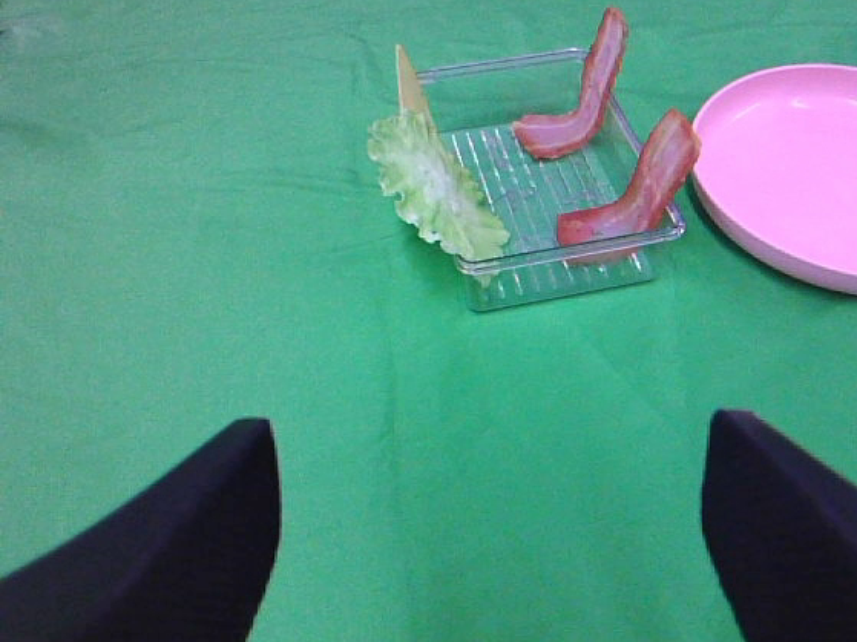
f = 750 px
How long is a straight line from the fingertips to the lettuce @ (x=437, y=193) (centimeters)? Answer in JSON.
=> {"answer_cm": 31.9}
